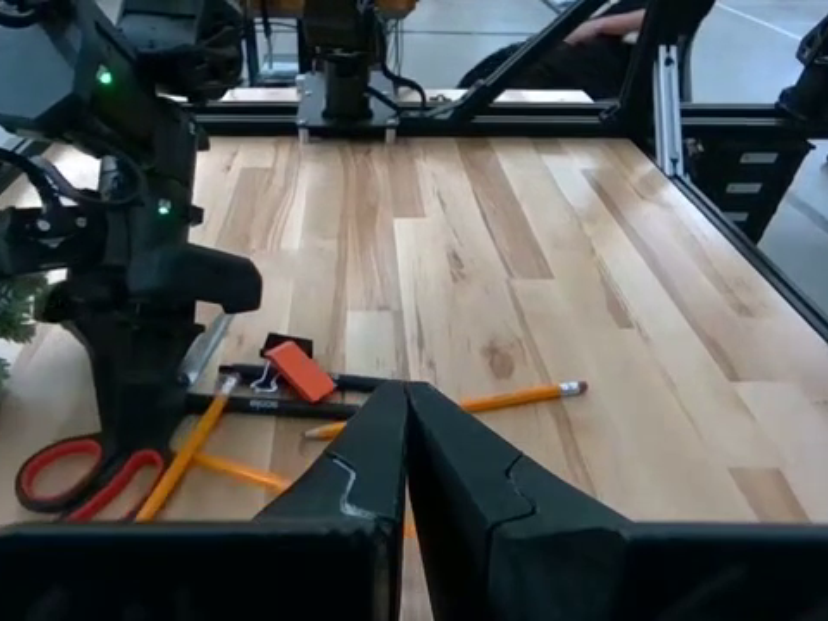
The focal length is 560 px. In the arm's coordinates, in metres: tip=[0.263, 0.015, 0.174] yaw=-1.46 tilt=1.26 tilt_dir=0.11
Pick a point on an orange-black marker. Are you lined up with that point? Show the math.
Orange-black marker: pixel (295, 366)
Where the gripper would land if it went straight down: below the picture
Offset right in the picture ≈ -0.055 m
Offset up in the picture ≈ 0.193 m
Picture right, in the arm's axes = (cos(yaw), sin(yaw)) = (cos(-1.46), sin(-1.46)) = (0.111, -0.994)
Picture up, in the arm's axes = (-sin(yaw), cos(yaw)) = (0.994, 0.111)
Move = offset right × picture right + offset up × picture up = -0.055 × (0.111, -0.994) + 0.193 × (0.994, 0.111) = (0.186, 0.076) m
Goal = tip + move = (0.263, 0.015) + (0.186, 0.076) = (0.449, 0.091) m
Distance to move = √(0.186² + 0.076²) = 0.201 m
Lined up (within 0.02 m)? 0.201 ≥ 0.02, so no
